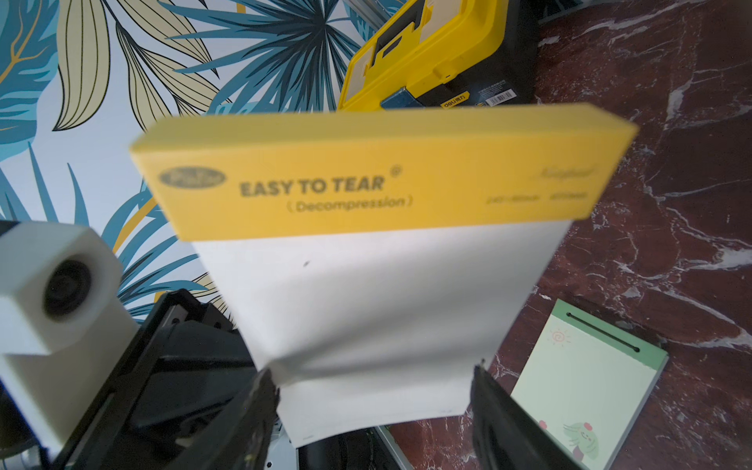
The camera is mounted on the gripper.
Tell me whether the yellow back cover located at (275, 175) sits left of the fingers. yep
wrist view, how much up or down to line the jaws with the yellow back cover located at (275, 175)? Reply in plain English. Nudge it 7.4cm up.
